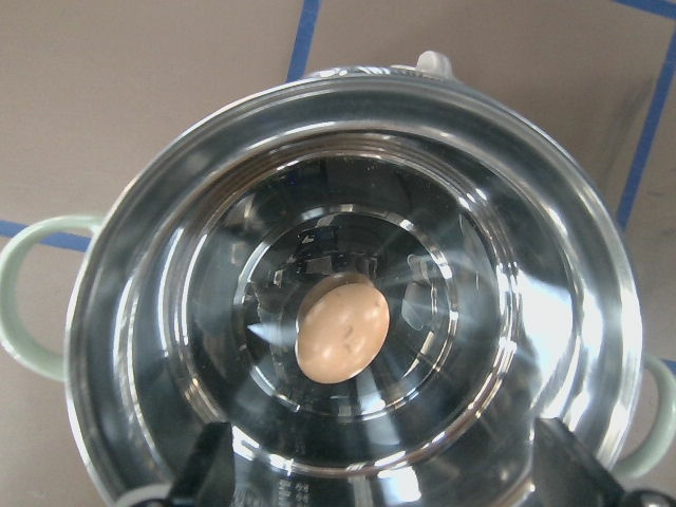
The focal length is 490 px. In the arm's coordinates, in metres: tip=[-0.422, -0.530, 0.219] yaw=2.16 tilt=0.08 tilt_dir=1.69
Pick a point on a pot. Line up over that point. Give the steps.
Pot: at (395, 179)
Going straight down, the gripper lands at: (346, 321)
Gap right in the image ≈ 0.032 m
Gap up in the image ≈ 0.083 m
Image right, in the arm's axes = (cos(yaw), sin(yaw)) = (cos(2.16), sin(2.16)) = (-0.556, 0.831)
Image up, in the arm's axes = (-sin(yaw), cos(yaw)) = (-0.831, -0.556)
Move = gap right · image right + gap up · image up = 0.032 · (-0.556, 0.831) + 0.083 · (-0.831, -0.556) = (-0.087, -0.020) m
New position = tip + move = (-0.422, -0.530) + (-0.087, -0.020) = (-0.509, -0.550) m
Distance to move = √((-0.087)² + (-0.020)²) = 0.089 m
Lined up before the move (within 0.02 m)? 0.089 ≥ 0.02, so no
